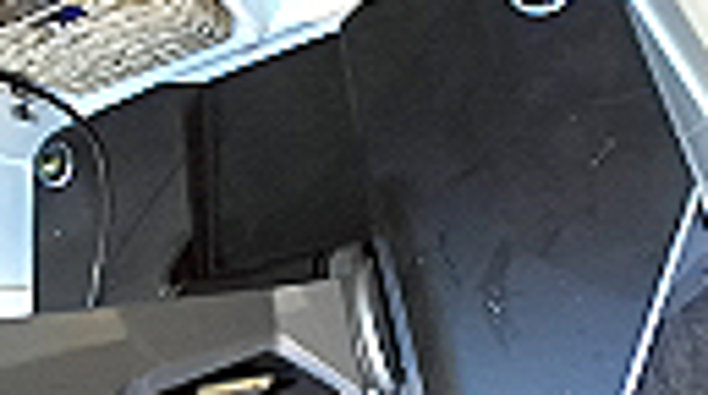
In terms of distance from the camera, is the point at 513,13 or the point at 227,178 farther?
the point at 227,178

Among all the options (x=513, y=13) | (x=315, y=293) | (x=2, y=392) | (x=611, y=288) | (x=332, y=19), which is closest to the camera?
(x=2, y=392)

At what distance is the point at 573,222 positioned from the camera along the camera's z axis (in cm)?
38.2

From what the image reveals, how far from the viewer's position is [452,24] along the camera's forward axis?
0.448 metres

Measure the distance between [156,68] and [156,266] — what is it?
1.300 feet

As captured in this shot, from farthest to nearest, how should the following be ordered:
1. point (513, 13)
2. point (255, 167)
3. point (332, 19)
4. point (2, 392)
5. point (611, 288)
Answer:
point (332, 19) → point (255, 167) → point (513, 13) → point (611, 288) → point (2, 392)

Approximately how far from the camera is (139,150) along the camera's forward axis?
1.701 ft

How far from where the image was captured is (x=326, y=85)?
51.6 cm

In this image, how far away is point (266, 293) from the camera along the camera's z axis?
0.240 m

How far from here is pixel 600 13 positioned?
0.411m

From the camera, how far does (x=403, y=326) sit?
364mm

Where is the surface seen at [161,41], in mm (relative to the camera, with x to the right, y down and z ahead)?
(-276, -225, 675)

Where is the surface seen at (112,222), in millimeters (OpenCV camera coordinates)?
(-267, 27, 505)

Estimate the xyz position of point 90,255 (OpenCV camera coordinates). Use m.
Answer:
(-0.293, 0.064, 0.503)

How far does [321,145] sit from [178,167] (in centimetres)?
15.4

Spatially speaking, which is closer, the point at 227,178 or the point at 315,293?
the point at 315,293

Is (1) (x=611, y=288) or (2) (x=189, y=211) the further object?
(2) (x=189, y=211)

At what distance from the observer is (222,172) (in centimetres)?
51.8

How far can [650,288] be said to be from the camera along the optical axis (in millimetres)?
359

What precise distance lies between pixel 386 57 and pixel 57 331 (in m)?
0.396

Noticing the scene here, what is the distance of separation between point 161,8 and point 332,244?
396 millimetres

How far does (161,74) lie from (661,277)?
699 millimetres

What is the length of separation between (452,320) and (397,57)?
0.242 metres
